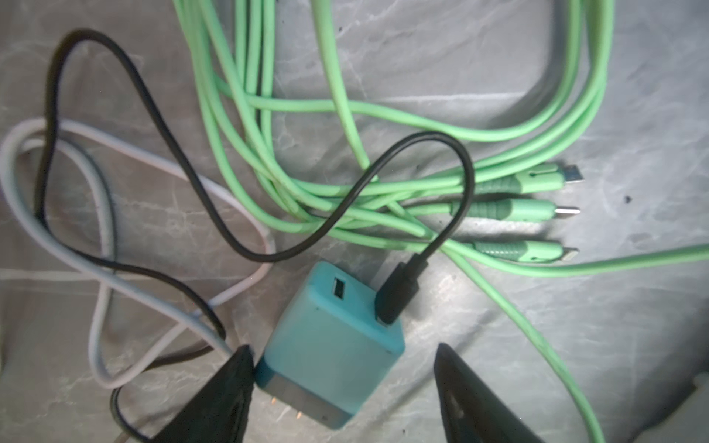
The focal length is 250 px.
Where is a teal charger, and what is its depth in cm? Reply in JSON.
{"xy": [331, 353], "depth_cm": 8.3}
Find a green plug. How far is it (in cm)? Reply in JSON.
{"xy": [525, 251], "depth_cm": 9.1}
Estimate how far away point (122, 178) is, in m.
0.101
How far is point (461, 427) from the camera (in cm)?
7.9
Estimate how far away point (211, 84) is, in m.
0.079
